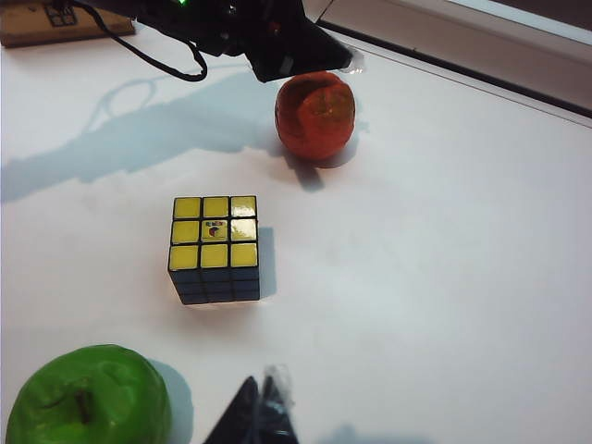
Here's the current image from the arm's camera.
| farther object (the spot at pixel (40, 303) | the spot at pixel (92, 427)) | the spot at pixel (40, 303) |
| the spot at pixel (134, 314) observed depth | 30 cm |
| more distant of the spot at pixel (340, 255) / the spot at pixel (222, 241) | the spot at pixel (340, 255) |
